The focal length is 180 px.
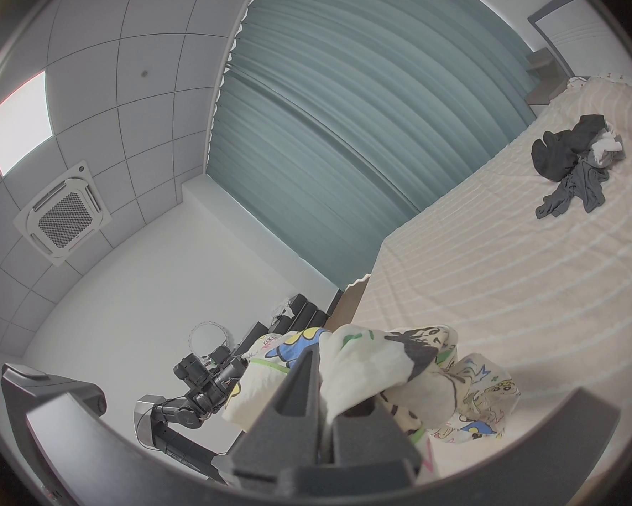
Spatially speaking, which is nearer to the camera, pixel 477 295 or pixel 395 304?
pixel 477 295

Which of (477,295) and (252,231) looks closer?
(477,295)

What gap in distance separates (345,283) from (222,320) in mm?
1797

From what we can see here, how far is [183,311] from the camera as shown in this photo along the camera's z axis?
1999mm

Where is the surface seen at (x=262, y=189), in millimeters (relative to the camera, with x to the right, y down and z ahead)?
(-703, -824, 2278)

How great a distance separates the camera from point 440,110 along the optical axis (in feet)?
3.122

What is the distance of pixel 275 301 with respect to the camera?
2595 millimetres

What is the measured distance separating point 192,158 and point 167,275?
5.535 feet

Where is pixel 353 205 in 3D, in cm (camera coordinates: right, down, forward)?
(38.1, -48.3, 182.3)

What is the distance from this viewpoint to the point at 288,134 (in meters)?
1.640

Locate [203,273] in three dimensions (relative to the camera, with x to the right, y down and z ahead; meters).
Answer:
(-1.555, 0.288, 2.319)

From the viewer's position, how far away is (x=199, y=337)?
1965 millimetres

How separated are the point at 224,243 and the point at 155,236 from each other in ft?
3.546

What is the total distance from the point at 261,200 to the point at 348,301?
5.959 ft

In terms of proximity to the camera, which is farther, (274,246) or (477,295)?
(274,246)

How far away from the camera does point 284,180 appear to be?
203.3cm

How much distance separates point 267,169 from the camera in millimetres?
2040

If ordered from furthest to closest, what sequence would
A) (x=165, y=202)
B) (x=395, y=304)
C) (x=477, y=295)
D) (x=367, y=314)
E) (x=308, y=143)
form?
(x=165, y=202), (x=308, y=143), (x=367, y=314), (x=395, y=304), (x=477, y=295)

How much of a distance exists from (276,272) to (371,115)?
210.0 cm

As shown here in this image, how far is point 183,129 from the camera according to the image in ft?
5.461

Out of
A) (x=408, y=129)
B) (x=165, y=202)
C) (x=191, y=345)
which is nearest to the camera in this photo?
(x=408, y=129)

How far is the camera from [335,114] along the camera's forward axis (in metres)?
1.336

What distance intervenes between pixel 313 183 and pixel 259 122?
91.3 centimetres
